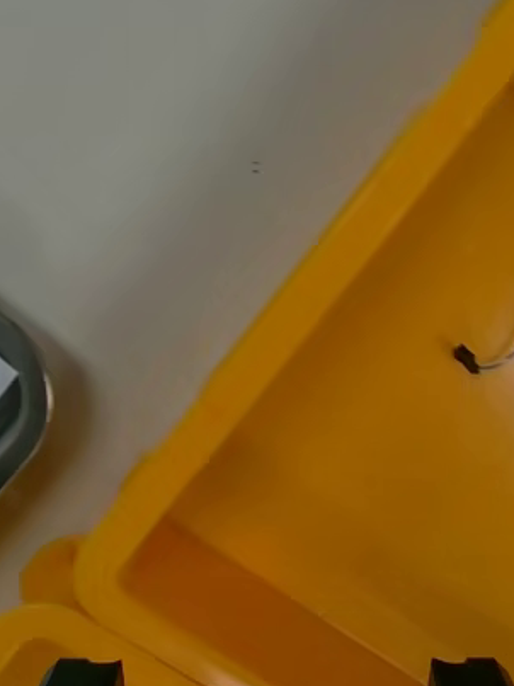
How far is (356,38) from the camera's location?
26.9 centimetres

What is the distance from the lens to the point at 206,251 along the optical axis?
0.932 ft

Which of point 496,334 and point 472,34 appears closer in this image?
point 472,34

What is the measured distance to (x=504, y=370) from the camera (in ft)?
0.987

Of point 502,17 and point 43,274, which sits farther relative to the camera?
point 43,274

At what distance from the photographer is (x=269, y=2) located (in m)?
0.265

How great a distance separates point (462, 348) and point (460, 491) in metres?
0.070

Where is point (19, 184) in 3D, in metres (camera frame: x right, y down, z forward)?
(-0.096, -0.064, 0.275)

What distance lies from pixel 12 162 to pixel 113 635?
0.188m

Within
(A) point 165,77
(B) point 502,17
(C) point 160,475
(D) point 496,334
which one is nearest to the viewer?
(B) point 502,17

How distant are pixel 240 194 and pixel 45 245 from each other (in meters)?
0.084

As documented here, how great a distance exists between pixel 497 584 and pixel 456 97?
23.5 cm

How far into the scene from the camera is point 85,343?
0.951 feet

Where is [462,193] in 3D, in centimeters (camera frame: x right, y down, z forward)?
(8.7, -6.3, 28.3)

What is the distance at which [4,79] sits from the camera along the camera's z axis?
26.6cm

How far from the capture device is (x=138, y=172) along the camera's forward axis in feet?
0.906

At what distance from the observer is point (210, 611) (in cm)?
27.2

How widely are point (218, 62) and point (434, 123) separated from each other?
0.103 meters

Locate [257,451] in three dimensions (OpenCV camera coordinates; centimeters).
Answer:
(0.0, 4.9, 30.3)

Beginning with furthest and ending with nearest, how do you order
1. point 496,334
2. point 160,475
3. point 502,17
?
point 496,334, point 160,475, point 502,17

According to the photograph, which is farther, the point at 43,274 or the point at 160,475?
the point at 43,274

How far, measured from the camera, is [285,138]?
27.6 cm

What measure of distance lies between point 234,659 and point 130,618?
44 millimetres
